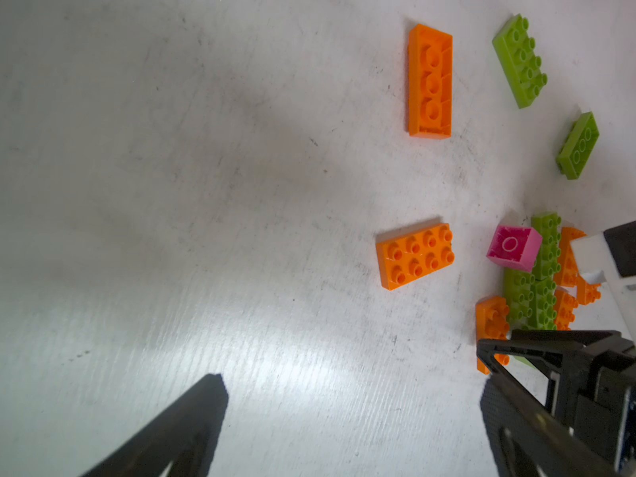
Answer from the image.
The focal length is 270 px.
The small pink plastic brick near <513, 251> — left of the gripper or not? nope
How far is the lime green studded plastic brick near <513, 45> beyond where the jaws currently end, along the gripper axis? roughly 0.20 meters
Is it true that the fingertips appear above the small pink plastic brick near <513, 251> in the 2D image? nope
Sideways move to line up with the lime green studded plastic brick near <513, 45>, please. right 0.13 meters
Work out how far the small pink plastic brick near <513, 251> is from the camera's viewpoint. roughly 0.23 meters
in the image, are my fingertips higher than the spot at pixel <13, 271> nope
